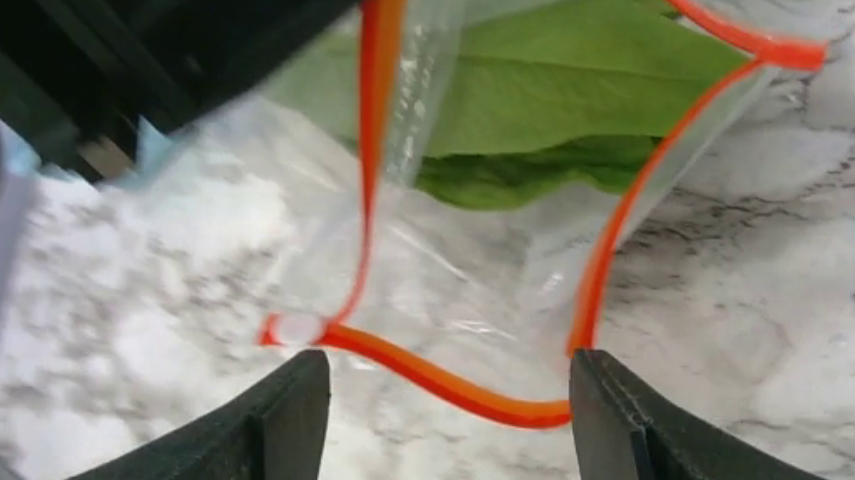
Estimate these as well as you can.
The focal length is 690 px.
[request] What's the lateral misalignment of the bag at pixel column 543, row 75 relative to the jaws?
(A) 0.026 m left
(B) 0.026 m right
[reply] (B)
[request] How far ahead, along the approach direction, is the bag from the gripper fingers?
(A) 0.164 m
(B) 0.085 m
(C) 0.316 m
[reply] (B)
